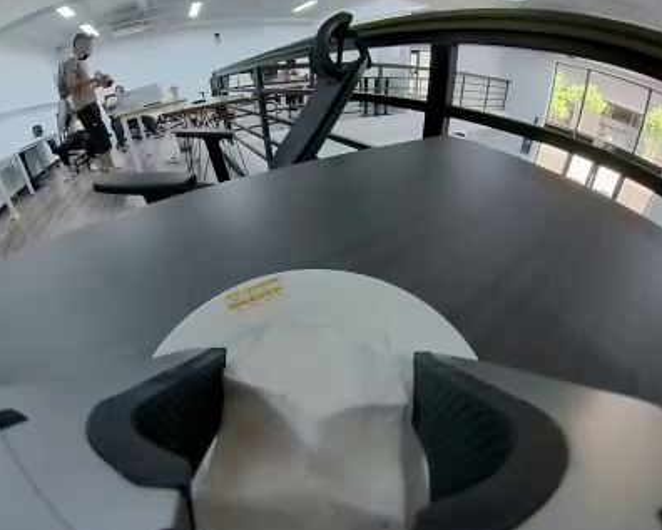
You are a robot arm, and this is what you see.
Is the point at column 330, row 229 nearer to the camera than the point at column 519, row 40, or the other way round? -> The point at column 330, row 229
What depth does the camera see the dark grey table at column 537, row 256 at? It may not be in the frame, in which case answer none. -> 7.6 inches
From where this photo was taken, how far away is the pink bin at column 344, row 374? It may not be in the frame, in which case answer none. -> none
